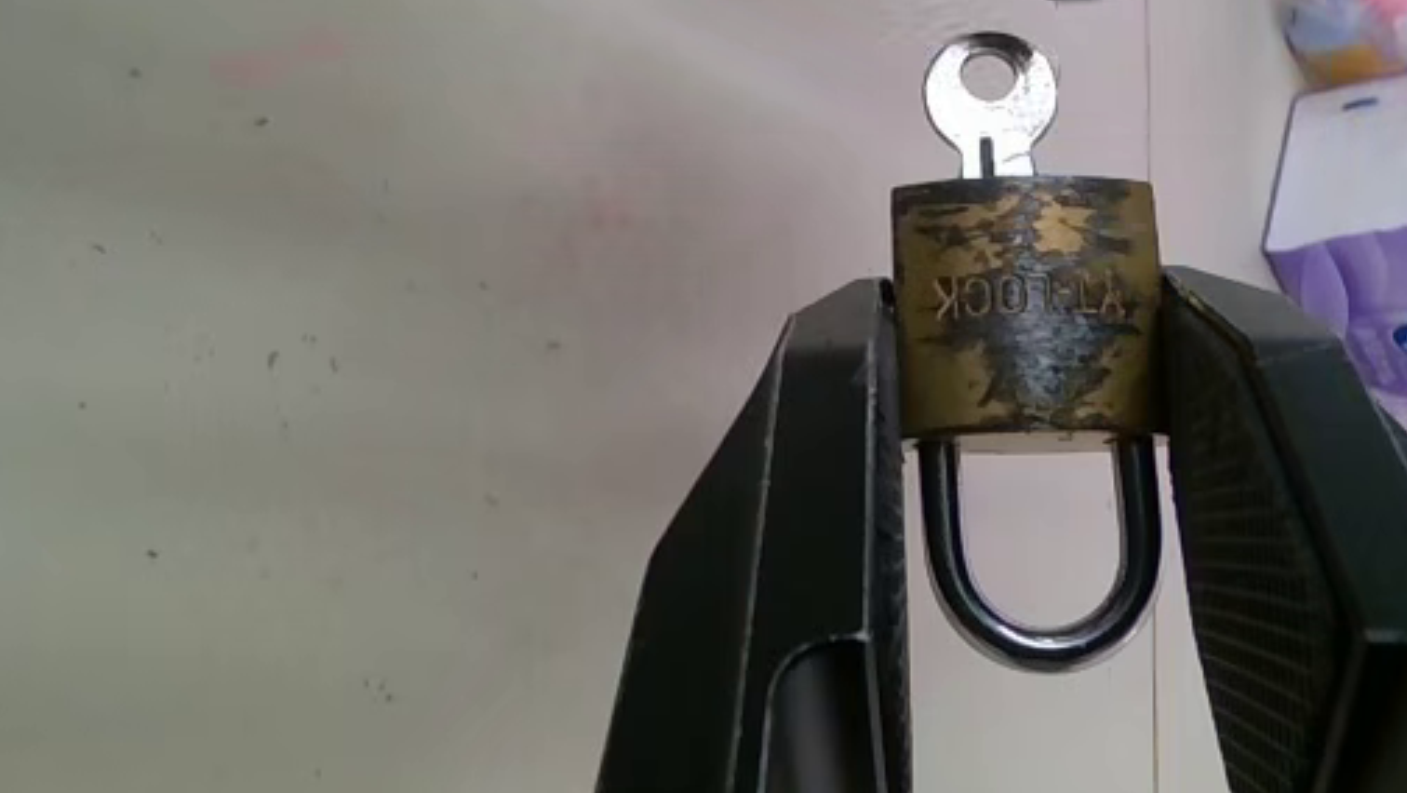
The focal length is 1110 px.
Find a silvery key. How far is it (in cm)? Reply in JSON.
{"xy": [986, 101], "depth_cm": 10.1}
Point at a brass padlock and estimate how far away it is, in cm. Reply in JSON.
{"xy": [1020, 305], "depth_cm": 9.1}
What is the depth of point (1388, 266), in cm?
34.9
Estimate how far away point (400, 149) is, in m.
0.150
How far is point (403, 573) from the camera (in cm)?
14.1
